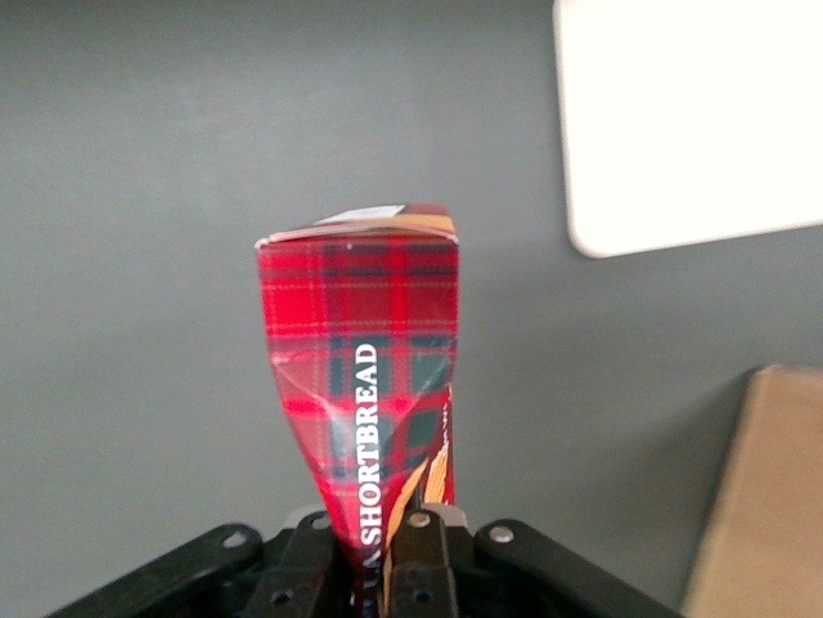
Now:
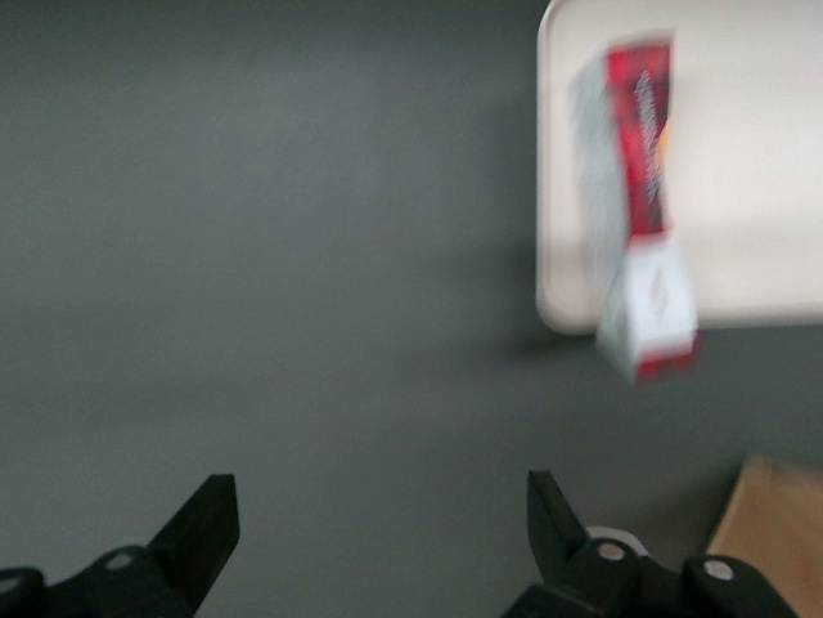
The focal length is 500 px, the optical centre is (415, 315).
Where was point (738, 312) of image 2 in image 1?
[742, 222]
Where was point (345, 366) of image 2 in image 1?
hidden
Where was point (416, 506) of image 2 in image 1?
[485, 434]
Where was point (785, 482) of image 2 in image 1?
[797, 366]
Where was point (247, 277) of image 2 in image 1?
hidden
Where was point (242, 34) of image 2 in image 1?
[305, 21]
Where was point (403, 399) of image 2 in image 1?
[467, 335]
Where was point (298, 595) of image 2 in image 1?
hidden
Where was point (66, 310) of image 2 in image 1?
[153, 289]
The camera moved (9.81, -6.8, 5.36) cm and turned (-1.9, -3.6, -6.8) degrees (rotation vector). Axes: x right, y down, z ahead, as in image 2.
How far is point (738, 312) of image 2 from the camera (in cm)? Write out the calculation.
Same point in image 1: (742, 222)
Lens distortion: small
Without the rotation = (742, 222) rotated by (1.9, 3.6, 6.8) degrees = (801, 244)
Disparity in y = 244 - 312 = -68 px
Pixels from centre = 244 - 315 = -71 px
Depth = (focal length × move down - pixels from centre × move ahead) / disparity = (500 × (-6.8) - (-71) × 5.36) / (-68) = (-3400 - (-380.56)) / (-68) = -3019.44 / (-68) = 44.4 cm
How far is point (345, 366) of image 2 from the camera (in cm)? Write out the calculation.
Same point in image 1: hidden, so can't triangulate
Depth ≈ 46.3 cm
